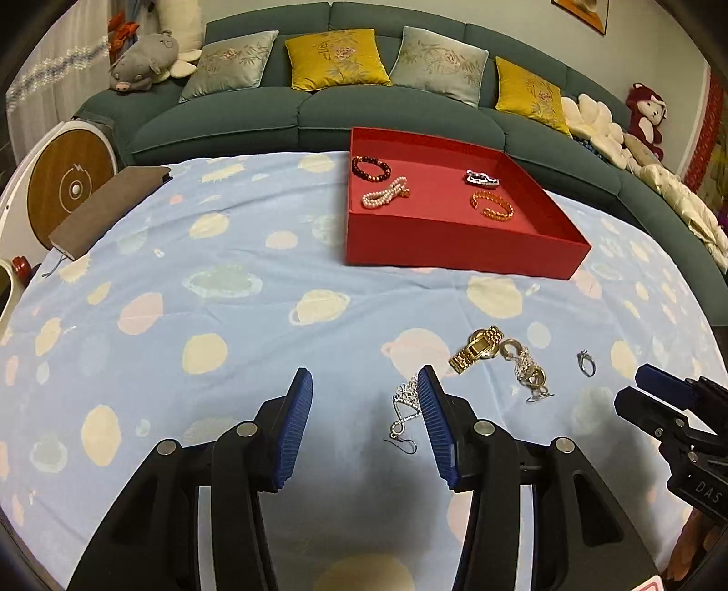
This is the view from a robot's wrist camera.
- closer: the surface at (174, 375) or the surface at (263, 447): the surface at (263, 447)
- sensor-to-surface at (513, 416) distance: 156 mm
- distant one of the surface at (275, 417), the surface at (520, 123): the surface at (520, 123)
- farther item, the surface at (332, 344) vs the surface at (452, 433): the surface at (332, 344)
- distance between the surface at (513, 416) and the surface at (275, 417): 150 mm
